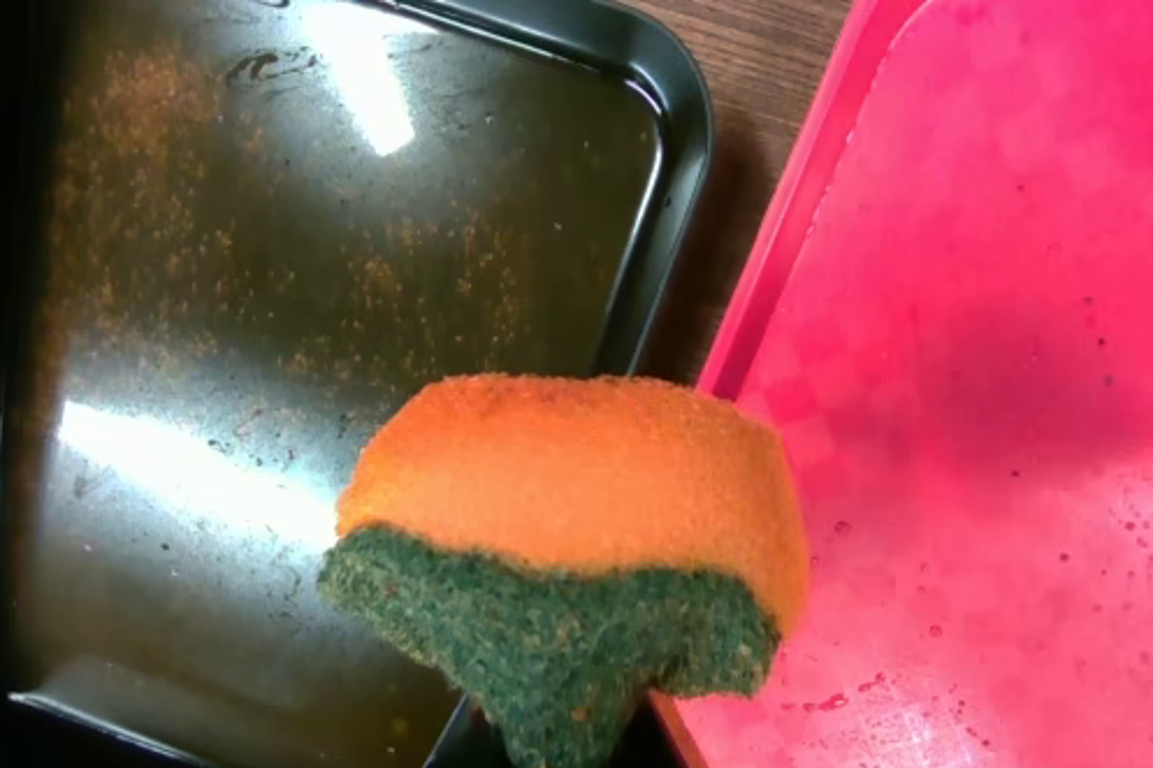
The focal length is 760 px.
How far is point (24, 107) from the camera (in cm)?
20.7
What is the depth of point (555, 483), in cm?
7.0
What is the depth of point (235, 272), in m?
0.213
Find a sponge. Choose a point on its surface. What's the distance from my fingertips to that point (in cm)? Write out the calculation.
Where the fingertips would meet: pixel (555, 685), depth ~ 9.5 cm
Sponge: pixel (569, 558), depth ~ 6.8 cm
Ahead = object depth - fingertip depth = 6.8 - 9.5 = -2.7 cm
Right of the fingertips ~ 0.2 cm
Down from the fingertips ~ -2.1 cm
Distance = sqrt(ahead**2 + right**2 + down**2) = sqrt((-2.7)**2 + 0.2**2 + (-2.1)**2) = 3.4 cm
